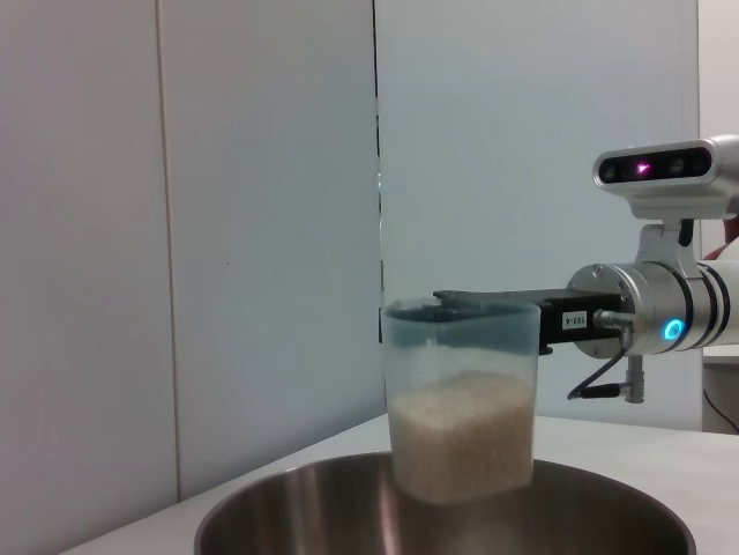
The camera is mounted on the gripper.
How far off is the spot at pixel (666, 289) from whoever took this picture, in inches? approx. 17.0 in
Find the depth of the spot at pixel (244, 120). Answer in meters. approx. 0.709 m
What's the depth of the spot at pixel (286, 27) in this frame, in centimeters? approx. 77.2 cm
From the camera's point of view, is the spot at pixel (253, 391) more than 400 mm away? yes
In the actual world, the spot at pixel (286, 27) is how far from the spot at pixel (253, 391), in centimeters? approx. 39.4 cm
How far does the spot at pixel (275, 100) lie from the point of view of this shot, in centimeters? approx. 75.3 cm
